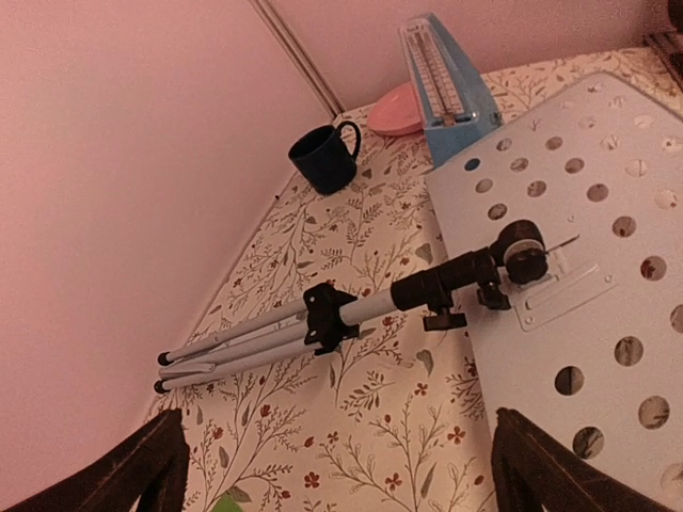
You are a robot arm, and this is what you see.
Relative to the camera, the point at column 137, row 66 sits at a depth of 19.8 inches.
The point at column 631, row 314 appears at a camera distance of 7.0 inches.
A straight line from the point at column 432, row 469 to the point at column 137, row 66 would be 27.2 inches long.
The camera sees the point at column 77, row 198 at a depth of 17.2 inches.
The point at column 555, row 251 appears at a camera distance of 9.6 inches.
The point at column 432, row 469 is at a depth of 9.4 inches.
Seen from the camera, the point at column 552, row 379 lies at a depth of 7.7 inches.
